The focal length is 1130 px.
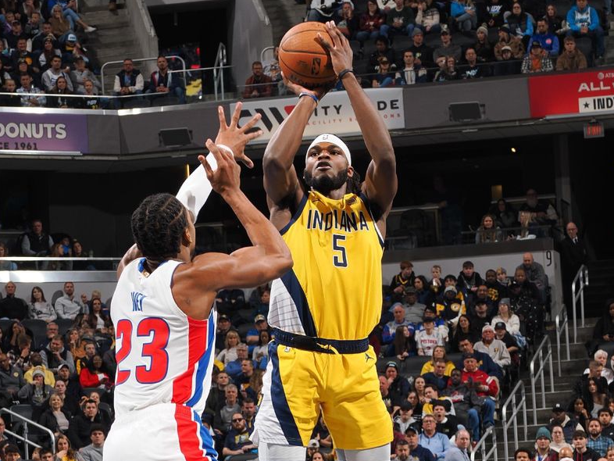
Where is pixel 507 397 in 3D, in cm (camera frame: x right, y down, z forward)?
(295, 245, 1656)

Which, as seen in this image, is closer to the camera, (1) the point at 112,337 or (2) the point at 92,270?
(1) the point at 112,337

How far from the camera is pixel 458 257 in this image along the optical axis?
70.2 feet

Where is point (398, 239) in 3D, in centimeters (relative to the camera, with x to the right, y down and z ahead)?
(176, 17, 2181)

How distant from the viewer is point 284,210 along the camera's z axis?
610 cm

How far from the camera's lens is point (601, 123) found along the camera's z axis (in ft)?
69.9

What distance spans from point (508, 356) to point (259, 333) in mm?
3805

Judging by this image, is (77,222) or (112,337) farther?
(77,222)

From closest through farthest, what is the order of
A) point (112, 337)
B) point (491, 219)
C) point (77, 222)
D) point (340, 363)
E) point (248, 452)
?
point (340, 363), point (248, 452), point (112, 337), point (491, 219), point (77, 222)

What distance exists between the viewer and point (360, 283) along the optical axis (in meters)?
5.99

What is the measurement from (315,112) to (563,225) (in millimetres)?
5331

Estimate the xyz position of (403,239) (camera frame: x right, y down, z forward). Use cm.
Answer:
(187, 17, 2178)

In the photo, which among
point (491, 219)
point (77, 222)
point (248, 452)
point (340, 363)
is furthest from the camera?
point (77, 222)

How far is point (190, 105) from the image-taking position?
72.8 ft

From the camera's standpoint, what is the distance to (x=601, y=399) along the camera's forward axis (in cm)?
1471

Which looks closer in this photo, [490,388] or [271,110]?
[490,388]

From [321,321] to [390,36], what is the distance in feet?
55.5

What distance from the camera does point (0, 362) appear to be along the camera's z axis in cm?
1623

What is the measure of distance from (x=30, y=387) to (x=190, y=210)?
37.5 feet

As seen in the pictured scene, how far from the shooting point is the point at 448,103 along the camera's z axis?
2122 cm

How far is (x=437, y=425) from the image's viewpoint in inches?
560

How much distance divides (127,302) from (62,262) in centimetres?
1723

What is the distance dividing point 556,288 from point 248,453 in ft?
28.3
